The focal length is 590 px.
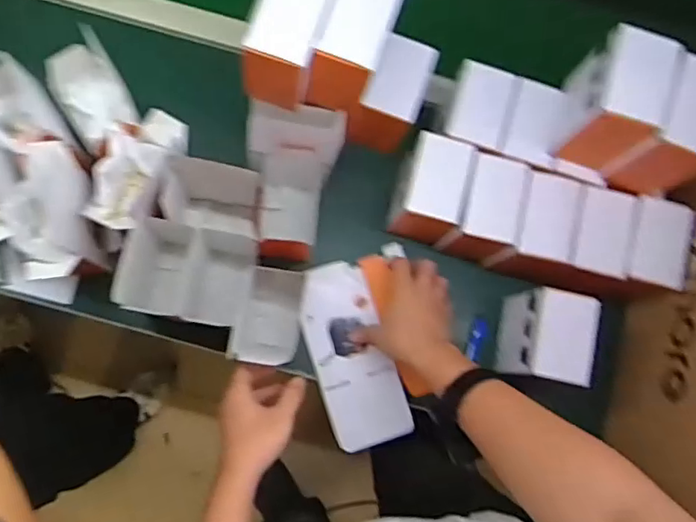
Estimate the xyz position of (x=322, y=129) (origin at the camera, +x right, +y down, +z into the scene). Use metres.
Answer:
(-0.029, -0.141, 0.644)

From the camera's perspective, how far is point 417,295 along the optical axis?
2.294ft

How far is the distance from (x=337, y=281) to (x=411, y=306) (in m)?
0.109

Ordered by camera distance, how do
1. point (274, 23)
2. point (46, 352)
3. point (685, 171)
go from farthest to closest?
point (46, 352)
point (685, 171)
point (274, 23)

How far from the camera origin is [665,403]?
0.671 metres

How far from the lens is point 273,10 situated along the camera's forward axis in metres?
0.592

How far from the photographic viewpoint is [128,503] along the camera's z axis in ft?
4.364

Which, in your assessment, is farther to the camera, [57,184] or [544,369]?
[544,369]

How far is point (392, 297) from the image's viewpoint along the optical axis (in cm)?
71.8

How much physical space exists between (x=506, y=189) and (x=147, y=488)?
1109 mm

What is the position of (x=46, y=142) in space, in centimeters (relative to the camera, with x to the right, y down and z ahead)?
(-32.5, -12.7, 61.5)

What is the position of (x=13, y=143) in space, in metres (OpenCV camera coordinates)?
(-0.358, -0.126, 0.608)

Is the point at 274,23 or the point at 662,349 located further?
the point at 662,349

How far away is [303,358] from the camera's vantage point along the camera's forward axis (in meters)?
0.747

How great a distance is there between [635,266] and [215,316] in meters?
0.485

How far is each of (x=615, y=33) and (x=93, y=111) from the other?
541 mm

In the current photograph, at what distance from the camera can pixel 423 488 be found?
0.917 metres

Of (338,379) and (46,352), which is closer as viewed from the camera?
(338,379)

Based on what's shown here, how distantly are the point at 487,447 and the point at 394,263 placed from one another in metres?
0.265

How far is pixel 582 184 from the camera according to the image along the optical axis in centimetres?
70.7

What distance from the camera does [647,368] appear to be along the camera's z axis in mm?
692

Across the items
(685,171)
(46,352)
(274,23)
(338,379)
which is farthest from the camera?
(46,352)

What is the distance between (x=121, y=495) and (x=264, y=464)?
961mm
